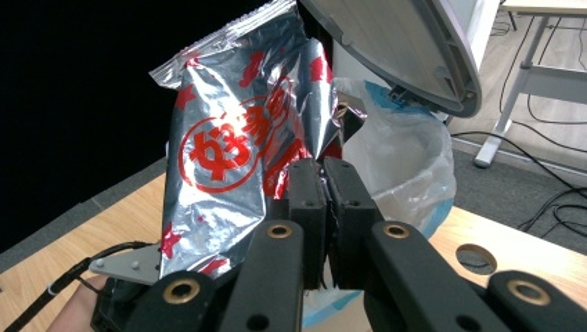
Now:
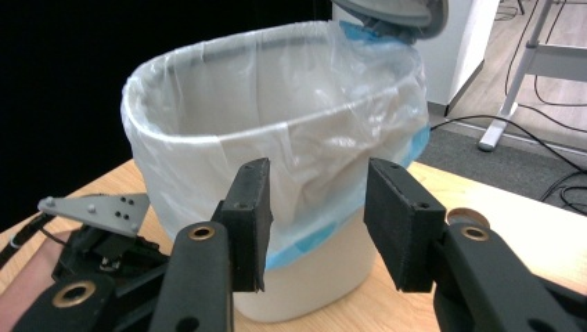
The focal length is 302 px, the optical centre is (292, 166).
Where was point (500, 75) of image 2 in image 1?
[495, 91]
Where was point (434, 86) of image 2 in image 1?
hidden
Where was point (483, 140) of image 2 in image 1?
[479, 157]
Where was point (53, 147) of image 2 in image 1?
[55, 160]
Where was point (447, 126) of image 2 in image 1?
hidden
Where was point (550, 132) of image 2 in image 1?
[543, 149]
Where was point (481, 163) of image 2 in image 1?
[477, 180]
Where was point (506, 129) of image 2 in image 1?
[500, 146]
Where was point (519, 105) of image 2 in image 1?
[513, 122]
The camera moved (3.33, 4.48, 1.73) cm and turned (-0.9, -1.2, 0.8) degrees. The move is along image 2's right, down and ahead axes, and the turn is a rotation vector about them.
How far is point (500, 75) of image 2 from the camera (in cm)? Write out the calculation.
Same point in image 1: (495, 91)
Lens distortion: small
Without the rotation = (495, 91) rotated by (0.9, 1.2, -0.8) degrees = (504, 82)
Shift in y = 82 - 75 = 7 px, too small to triangulate
Depth ≈ 202.9 cm
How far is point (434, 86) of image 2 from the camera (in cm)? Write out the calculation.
Same point in image 1: hidden, so can't triangulate
Depth ≈ 169.9 cm
